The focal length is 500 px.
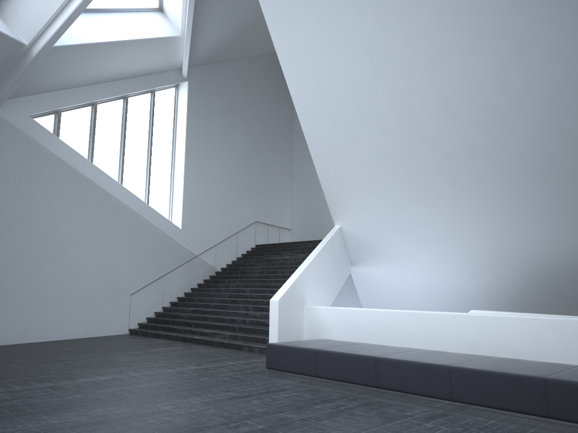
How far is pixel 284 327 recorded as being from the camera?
12.0 metres

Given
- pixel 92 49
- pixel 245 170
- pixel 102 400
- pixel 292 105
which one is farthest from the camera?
pixel 292 105

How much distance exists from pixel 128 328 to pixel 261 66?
1447cm

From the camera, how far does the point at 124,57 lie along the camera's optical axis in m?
15.3

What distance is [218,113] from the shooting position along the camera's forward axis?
841 inches

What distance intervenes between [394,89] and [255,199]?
13093 mm

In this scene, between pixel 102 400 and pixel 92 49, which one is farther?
pixel 92 49

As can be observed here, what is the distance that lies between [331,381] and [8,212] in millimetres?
9864

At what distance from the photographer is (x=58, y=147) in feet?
47.2

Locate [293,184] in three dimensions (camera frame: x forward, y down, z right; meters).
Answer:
(26.65, -1.73, 0.23)

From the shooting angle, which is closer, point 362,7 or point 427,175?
point 362,7

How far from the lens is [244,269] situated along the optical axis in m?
19.9

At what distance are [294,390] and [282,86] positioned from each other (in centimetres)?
2127

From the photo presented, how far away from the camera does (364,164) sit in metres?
13.9

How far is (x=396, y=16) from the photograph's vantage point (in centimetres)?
981

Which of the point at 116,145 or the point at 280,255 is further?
the point at 280,255

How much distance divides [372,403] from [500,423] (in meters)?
1.62

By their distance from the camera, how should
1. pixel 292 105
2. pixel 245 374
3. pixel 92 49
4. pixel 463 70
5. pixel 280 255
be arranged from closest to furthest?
pixel 245 374 < pixel 463 70 < pixel 92 49 < pixel 280 255 < pixel 292 105

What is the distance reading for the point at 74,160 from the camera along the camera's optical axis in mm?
14828

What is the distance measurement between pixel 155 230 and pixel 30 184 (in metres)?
4.89

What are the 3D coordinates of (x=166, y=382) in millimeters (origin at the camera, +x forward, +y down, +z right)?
(8031, 2667, -1970)

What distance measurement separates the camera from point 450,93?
10368 millimetres

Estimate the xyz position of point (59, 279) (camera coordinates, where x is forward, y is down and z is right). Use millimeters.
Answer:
(14181, 1799, -6500)
